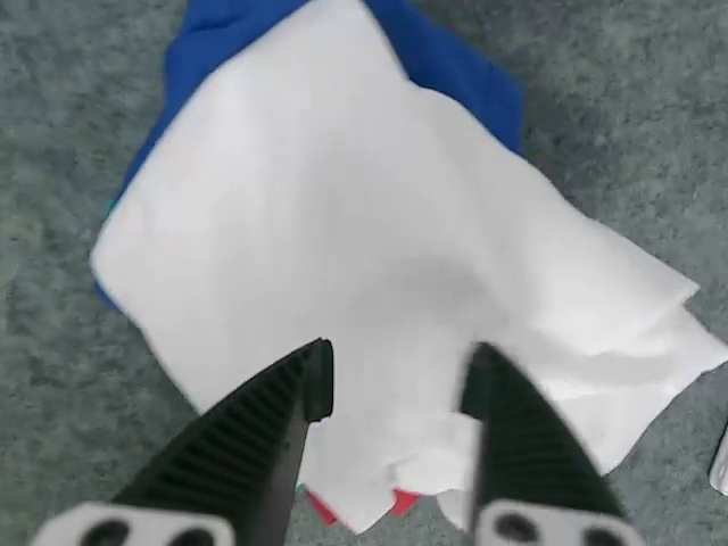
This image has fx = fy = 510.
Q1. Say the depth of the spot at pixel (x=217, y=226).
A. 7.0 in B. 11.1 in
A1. A. 7.0 in

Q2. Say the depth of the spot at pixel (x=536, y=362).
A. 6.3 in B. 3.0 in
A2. A. 6.3 in

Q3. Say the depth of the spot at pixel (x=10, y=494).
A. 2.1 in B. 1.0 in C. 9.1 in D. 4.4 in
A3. C. 9.1 in

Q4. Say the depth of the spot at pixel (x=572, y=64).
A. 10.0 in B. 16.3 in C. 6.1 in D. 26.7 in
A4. A. 10.0 in

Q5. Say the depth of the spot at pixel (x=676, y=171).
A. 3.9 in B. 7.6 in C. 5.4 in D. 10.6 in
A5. D. 10.6 in

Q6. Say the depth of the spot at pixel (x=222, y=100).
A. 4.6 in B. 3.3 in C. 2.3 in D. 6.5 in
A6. D. 6.5 in

